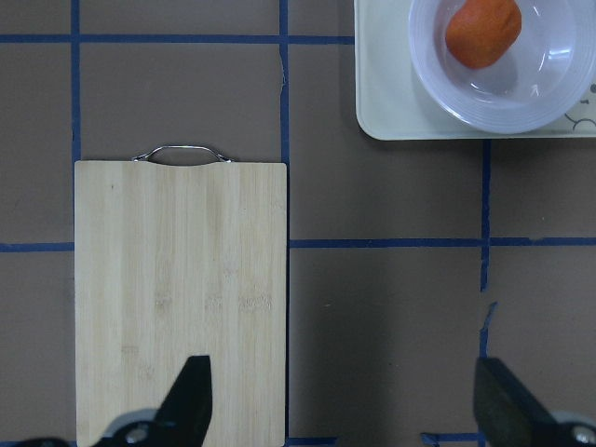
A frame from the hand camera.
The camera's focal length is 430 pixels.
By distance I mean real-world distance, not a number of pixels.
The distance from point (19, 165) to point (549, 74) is 63.0 cm.
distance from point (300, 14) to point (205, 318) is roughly 36.9 cm
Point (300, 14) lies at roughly 50.1 cm from the camera.
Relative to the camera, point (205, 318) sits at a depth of 50.0 cm.
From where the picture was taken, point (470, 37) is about 45.3 cm away.
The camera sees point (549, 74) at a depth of 51.3 cm.
